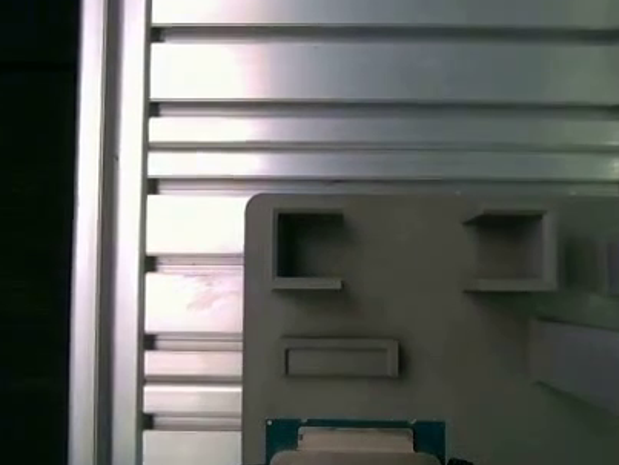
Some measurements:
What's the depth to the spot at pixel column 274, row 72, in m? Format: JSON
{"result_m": 0.32}
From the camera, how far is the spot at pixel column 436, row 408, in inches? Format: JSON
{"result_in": 12}
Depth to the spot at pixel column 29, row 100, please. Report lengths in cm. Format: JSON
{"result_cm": 118}
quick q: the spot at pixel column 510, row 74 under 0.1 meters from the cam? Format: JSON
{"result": false}
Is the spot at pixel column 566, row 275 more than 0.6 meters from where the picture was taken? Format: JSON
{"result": false}
